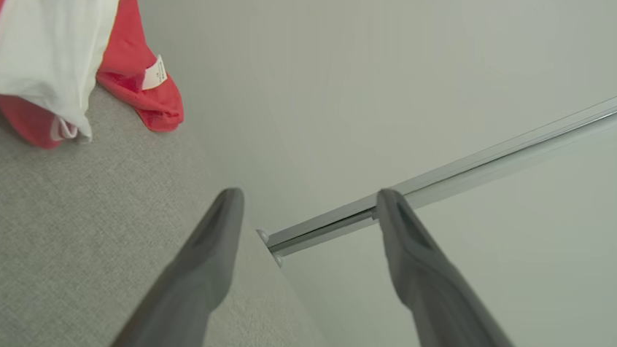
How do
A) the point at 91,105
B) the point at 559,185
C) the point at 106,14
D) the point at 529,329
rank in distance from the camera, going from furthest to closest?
1. the point at 529,329
2. the point at 559,185
3. the point at 91,105
4. the point at 106,14

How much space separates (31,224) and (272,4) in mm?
540

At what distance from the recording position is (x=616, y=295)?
793mm

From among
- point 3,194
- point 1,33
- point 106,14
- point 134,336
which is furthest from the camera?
point 106,14

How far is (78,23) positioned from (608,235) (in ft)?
3.20

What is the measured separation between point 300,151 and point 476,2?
0.41 metres

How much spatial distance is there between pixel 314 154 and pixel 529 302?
623 mm

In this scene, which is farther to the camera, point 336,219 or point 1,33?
point 336,219

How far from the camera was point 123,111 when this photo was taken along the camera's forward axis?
1.015ft

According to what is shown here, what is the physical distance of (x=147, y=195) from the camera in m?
0.29

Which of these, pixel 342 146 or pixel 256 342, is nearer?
pixel 256 342

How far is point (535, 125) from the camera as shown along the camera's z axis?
66.7cm

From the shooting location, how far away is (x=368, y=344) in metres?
0.90

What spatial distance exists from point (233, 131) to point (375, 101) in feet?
0.93

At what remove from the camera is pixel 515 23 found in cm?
60.4

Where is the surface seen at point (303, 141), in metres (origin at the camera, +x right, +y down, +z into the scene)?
(-0.010, -0.062, 0.708)

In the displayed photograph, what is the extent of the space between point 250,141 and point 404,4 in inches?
14.77

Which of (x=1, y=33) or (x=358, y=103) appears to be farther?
(x=358, y=103)

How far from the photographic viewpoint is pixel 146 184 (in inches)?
11.63

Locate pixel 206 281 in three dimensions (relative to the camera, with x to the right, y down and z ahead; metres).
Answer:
(-0.022, 0.024, 0.080)

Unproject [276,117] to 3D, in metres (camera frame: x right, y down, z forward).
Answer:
(-0.061, -0.107, 0.694)

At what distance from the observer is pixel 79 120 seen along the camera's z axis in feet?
0.67

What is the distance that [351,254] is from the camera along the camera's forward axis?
0.80 m
